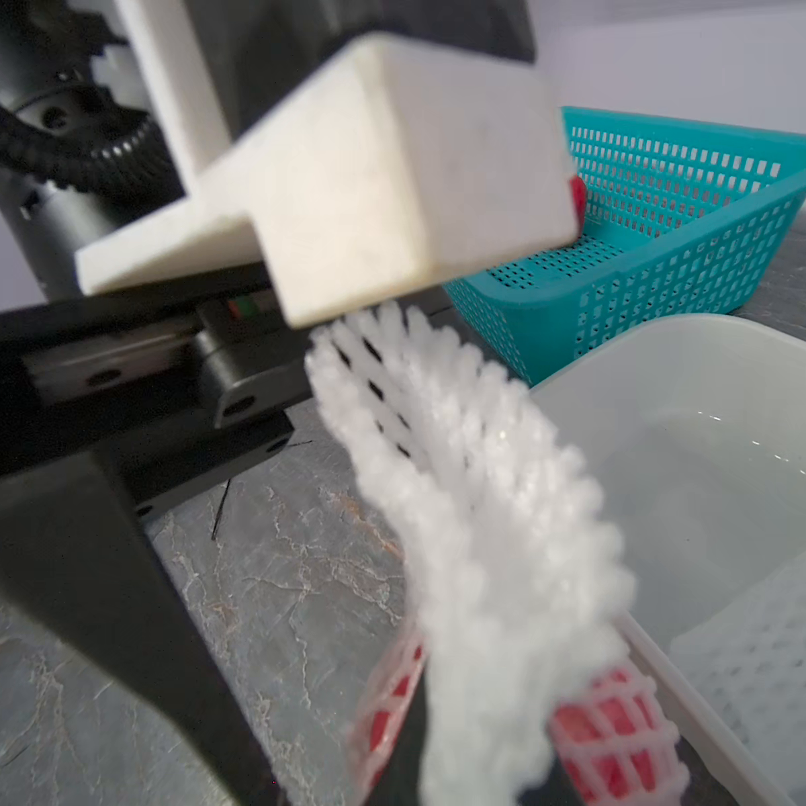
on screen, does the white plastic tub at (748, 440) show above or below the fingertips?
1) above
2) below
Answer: 1
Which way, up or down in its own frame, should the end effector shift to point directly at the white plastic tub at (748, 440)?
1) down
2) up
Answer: 1
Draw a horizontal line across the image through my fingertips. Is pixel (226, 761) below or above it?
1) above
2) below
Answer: 2
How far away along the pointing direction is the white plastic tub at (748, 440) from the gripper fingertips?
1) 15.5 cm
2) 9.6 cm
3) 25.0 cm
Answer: 1
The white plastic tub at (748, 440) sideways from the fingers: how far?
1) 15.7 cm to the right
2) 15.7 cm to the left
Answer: 1
